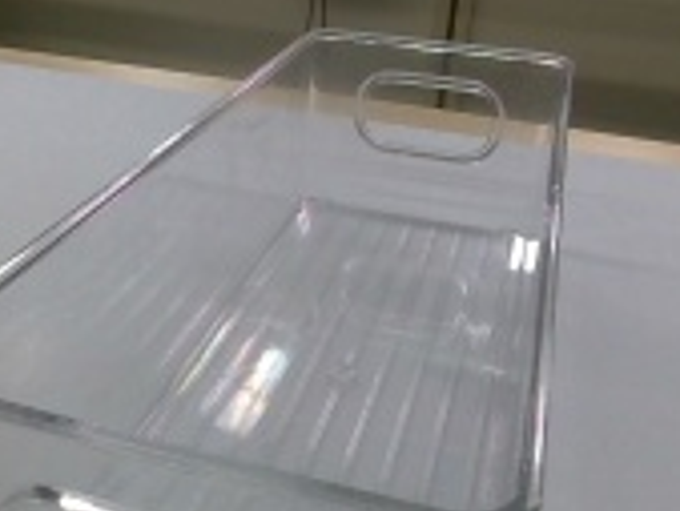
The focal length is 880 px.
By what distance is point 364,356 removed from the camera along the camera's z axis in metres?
0.273

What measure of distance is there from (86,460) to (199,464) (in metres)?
0.019

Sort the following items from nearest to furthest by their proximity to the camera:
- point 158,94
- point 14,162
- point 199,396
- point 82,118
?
point 199,396
point 14,162
point 82,118
point 158,94

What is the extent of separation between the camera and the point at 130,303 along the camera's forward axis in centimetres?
21.7

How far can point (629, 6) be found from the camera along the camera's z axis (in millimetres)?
1473

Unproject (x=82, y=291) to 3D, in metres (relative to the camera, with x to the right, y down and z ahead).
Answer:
(-0.058, 0.008, 0.191)

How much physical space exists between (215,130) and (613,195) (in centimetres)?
21.4

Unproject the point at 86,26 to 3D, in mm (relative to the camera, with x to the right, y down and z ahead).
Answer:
(-496, -447, 1655)

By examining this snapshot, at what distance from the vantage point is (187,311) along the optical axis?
26.2cm

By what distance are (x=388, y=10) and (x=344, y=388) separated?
137.4 centimetres

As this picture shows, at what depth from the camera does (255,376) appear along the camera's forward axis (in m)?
0.260

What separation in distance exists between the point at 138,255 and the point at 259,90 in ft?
0.294

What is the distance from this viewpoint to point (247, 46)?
161.1cm

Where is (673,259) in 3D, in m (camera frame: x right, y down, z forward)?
(0.125, 0.002, 0.349)

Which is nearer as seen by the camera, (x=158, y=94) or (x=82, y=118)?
(x=82, y=118)

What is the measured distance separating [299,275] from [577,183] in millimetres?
158

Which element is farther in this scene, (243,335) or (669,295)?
(669,295)

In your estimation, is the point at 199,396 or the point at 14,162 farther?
the point at 14,162

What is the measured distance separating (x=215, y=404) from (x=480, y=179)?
15.4 centimetres

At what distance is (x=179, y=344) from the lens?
25.7 centimetres

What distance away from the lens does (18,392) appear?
0.555 ft

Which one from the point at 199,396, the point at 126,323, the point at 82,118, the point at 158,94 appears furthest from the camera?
the point at 158,94

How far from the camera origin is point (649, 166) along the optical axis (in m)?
0.431
